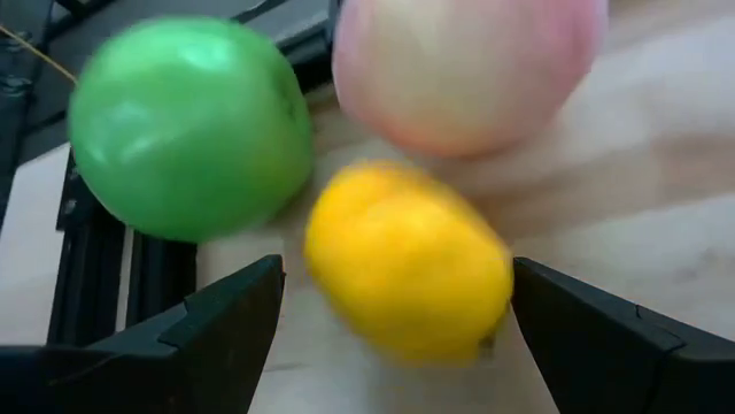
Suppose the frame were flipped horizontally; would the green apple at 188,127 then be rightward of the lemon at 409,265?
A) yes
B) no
A) yes
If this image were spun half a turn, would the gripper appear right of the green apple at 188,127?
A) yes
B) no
B) no
